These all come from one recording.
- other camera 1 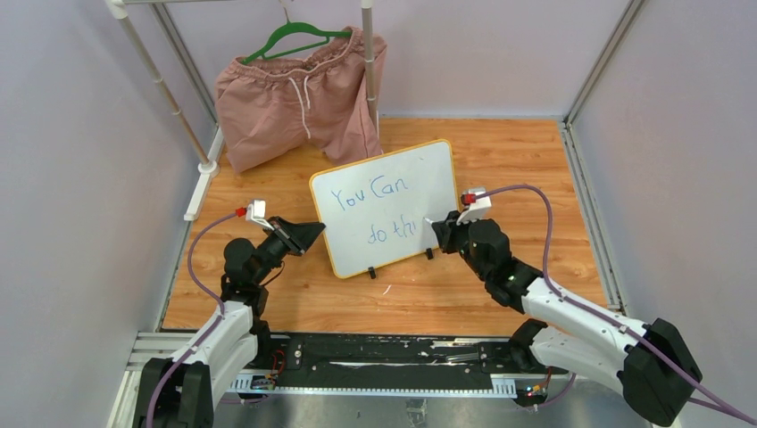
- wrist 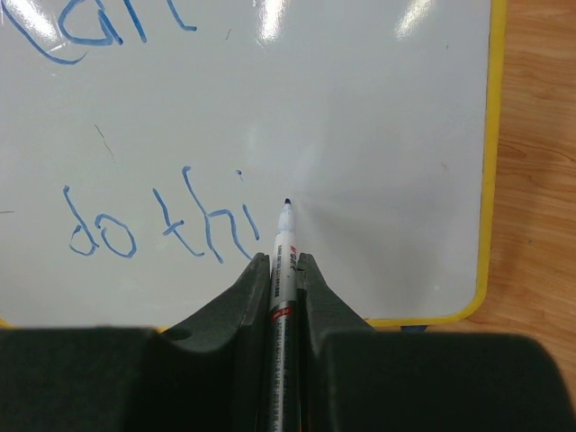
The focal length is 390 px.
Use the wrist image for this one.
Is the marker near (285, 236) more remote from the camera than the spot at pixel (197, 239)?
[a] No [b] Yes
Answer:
a
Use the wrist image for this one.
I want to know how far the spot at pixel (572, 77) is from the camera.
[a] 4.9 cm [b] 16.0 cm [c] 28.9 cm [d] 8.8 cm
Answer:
c
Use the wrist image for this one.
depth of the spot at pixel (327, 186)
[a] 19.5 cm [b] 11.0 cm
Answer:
a
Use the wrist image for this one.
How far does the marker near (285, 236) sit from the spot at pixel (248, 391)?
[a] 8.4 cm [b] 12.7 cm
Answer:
a
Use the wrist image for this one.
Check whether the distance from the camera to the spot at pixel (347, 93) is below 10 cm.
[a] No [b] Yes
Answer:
a
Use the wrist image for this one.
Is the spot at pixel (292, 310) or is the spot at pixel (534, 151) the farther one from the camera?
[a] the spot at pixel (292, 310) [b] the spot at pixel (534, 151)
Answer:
b
